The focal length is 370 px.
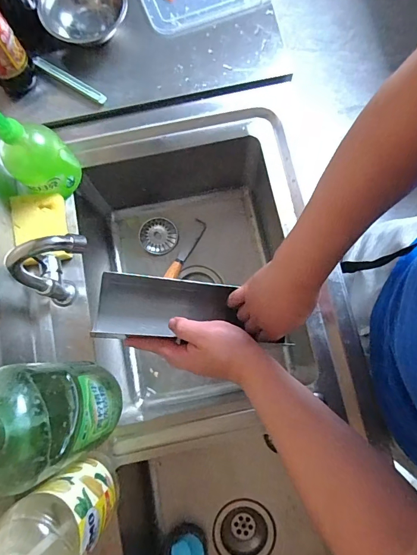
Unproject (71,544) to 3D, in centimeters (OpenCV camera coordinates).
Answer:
(-12.3, 24.2, 33.9)

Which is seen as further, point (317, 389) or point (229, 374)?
point (317, 389)

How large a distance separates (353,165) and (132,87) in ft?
1.40

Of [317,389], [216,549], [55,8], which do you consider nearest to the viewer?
[317,389]

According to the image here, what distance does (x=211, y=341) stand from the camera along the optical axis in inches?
16.16

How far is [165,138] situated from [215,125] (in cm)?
8.2

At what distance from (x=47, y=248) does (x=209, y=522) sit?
573 millimetres

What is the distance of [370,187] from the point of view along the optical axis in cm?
33.0

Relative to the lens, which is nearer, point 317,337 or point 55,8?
point 317,337

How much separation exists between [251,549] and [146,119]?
0.77 m

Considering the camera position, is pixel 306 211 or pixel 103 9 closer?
pixel 306 211

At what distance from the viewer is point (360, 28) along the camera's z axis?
150.1 cm

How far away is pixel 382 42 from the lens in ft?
4.87

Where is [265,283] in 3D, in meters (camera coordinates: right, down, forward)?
(0.065, 0.007, 0.425)

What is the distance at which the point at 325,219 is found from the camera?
363 millimetres

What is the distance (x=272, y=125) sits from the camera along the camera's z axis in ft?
1.93

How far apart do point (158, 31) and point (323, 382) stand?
0.61 m

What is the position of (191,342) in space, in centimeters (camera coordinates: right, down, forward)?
(-1.8, 7.4, 42.0)

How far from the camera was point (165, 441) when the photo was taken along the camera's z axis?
19.87 inches

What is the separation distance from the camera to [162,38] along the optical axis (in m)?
0.63

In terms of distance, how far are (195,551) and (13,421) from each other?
462 mm

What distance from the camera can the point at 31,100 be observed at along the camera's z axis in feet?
2.02

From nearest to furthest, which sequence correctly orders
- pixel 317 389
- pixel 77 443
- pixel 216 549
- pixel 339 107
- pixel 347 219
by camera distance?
pixel 347 219, pixel 77 443, pixel 317 389, pixel 216 549, pixel 339 107
